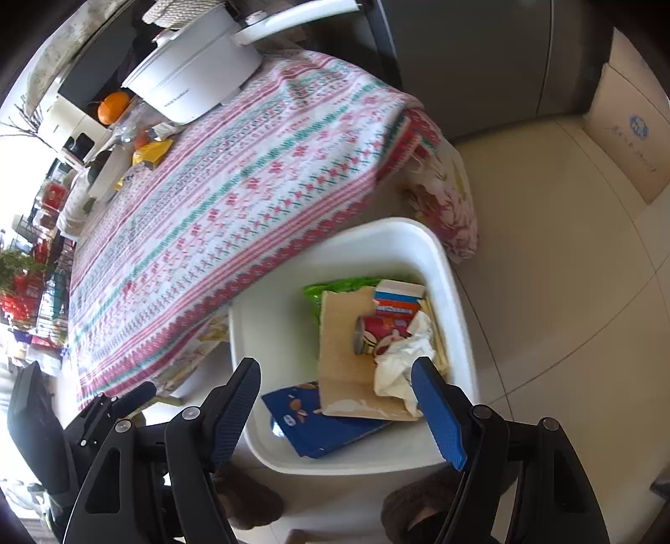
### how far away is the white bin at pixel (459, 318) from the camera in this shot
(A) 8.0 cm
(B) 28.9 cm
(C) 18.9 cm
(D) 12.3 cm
C

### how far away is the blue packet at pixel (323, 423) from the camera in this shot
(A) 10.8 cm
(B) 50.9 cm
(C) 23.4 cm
C

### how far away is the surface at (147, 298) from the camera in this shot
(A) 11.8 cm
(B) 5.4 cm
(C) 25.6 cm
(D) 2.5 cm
C

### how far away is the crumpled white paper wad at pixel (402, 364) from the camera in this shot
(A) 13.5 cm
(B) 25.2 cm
B

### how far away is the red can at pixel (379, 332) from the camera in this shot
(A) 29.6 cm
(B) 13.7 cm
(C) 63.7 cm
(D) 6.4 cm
A

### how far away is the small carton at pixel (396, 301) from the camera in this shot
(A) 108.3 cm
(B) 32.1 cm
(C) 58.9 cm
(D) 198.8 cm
B

